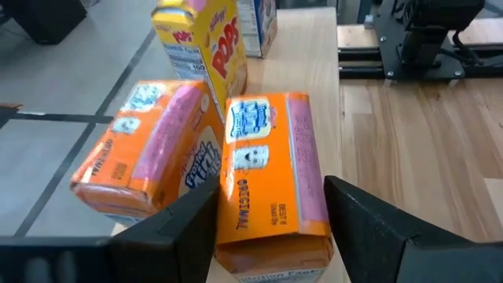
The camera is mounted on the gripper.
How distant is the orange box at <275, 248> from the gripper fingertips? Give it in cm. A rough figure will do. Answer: Around 3 cm.
